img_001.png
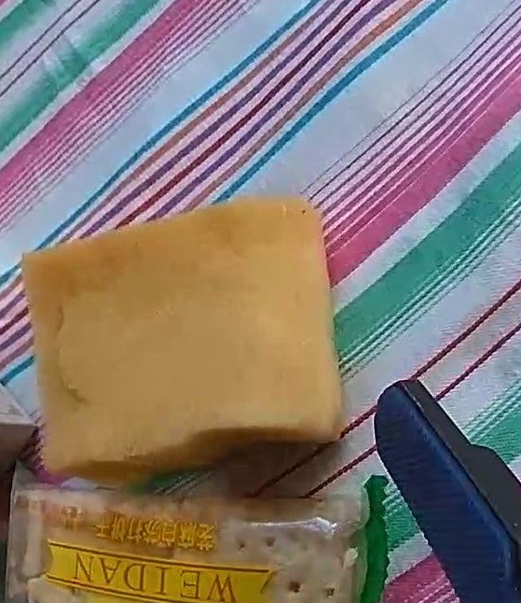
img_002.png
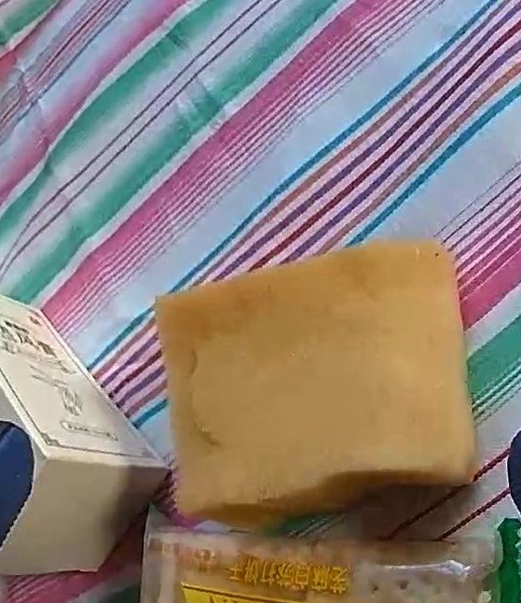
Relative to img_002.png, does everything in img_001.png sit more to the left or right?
Left
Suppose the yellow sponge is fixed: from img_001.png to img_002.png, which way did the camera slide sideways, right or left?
Left
